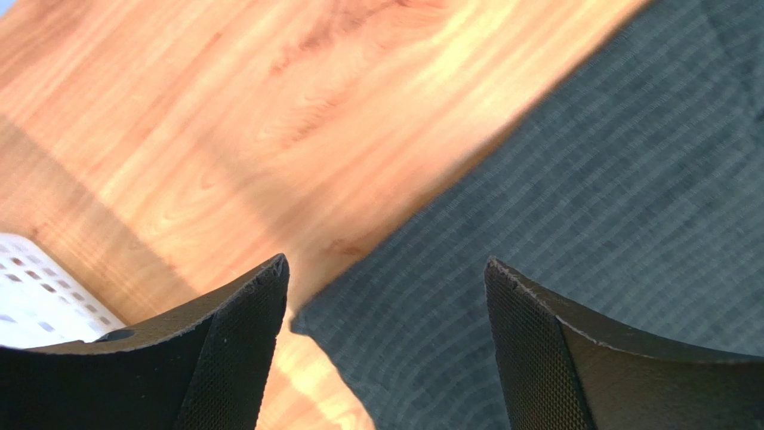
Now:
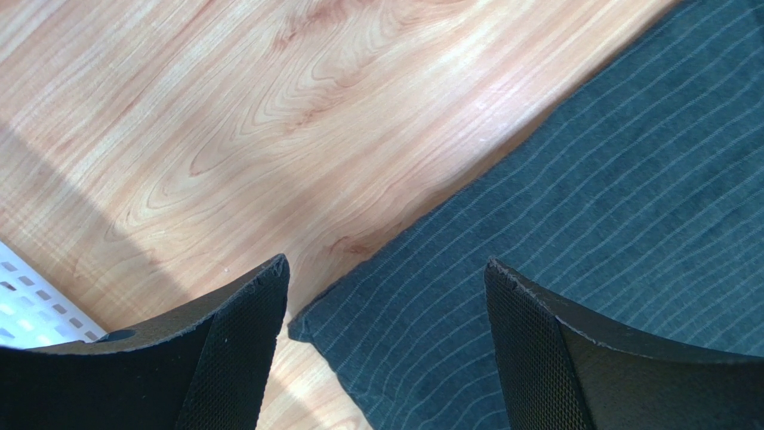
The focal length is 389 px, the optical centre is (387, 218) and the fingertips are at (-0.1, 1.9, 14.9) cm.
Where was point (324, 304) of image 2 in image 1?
[321, 300]
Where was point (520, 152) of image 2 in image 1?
[495, 156]
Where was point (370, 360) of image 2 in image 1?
[365, 352]
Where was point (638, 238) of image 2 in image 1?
[615, 233]
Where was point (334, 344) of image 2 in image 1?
[332, 337]
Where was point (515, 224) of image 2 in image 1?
[495, 223]
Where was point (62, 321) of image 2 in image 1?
[94, 318]
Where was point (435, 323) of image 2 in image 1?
[425, 317]
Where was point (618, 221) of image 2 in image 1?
[594, 217]
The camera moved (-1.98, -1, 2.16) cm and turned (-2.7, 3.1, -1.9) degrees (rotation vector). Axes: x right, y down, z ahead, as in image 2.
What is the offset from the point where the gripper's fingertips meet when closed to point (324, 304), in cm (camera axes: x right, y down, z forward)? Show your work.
Match in image 1: (321, 300)
Lens distortion: small
With the camera's turn undone = (321, 300) rotated by (2.7, -3.1, 1.9) degrees = (297, 279)
Parallax in x = 297 − 324 = -27 px
Pixels from centre = 297 − 387 = -90 px
Depth = (focal length × move right − pixels from centre × move ahead) ÷ parallax = (389 × (-1.98) − (-90) × 2.16) ÷ (-27) = (-770.22 − (-194.4)) ÷ (-27) = -575.82 ÷ (-27) = 21.3 cm
Right of the camera = (x − centre x) × depth ÷ focal length = (324 − 387) × 21.3 ÷ 389 = -3.4 cm
Down from the camera = (y − centre y) × depth ÷ focal length = (304 − 218) × 21.3 ÷ 389 = 4.7 cm
Offset = (right, down, depth) − fingertips = (-3.4, 4.7, 21.3) − (-0.1, 1.9, 14.9) = (-3.3, 2.8, 6.4) cm
If I closed now, would that point be between the fingertips? no
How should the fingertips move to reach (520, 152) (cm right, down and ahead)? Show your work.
Match in image 1: (495, 156)
Lens distortion: small
With the camera's turn undone = (495, 156) rotated by (2.7, -3.1, 1.9) degrees = (476, 141)
Parallax in x = 476 − 520 = -44 px
Pixels from centre = 476 − 387 = 89 px
Depth = (focal length × move right − pixels from centre × move ahead) ÷ parallax = (389 × (-1.98) − 89 × 2.16) ÷ (-44) = (-770.22 − 192.24) ÷ (-44) = -962.46 ÷ (-44) = 21.9 cm
Right of the camera = (x − centre x) × depth ÷ focal length = (520 − 387) × 21.9 ÷ 389 = 7.5 cm
Down from the camera = (y − centre y) × depth ÷ focal length = (152 − 218) × 21.9 ÷ 389 = -3.7 cm
Offset = (right, down, depth) − fingertips = (7.5, -3.7, 21.9) − (-0.1, 1.9, 14.9) = (7.6, -5.6, 7.0) cm
If I closed now, would that point be between the fingertips? no
